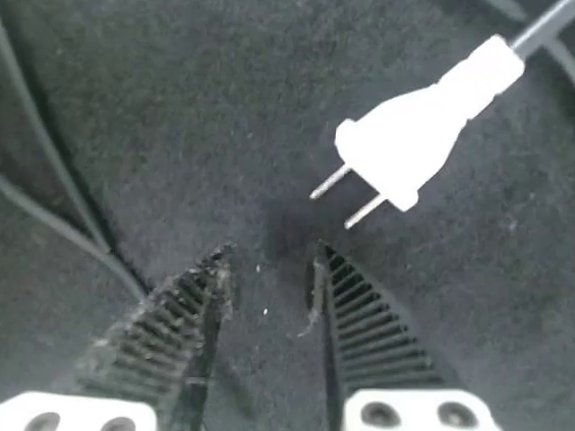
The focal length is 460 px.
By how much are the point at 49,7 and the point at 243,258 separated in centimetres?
7.8

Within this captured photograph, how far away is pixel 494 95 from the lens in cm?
10.7

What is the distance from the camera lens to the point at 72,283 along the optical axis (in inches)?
5.56

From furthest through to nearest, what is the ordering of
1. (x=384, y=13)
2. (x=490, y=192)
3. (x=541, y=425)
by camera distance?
(x=541, y=425), (x=490, y=192), (x=384, y=13)

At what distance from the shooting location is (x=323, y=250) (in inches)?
4.80

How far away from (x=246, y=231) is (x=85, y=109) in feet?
0.169

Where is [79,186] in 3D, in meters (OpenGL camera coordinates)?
(-0.056, 0.008, -0.124)

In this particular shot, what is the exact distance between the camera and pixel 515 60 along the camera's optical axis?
0.101 meters

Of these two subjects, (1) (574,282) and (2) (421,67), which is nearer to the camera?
(2) (421,67)

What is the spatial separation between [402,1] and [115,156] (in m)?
0.079

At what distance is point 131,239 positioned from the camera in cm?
13.2

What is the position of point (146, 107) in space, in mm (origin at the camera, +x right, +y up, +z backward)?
(-35, 27, -113)

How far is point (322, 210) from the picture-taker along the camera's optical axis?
125 mm

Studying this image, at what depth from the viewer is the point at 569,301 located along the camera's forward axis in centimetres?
13.9

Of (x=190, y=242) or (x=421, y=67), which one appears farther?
(x=190, y=242)

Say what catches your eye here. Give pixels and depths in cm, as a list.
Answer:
- plug (411, 135): 10.8 cm

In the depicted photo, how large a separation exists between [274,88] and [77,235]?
7.0 centimetres

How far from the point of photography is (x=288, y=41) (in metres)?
0.104
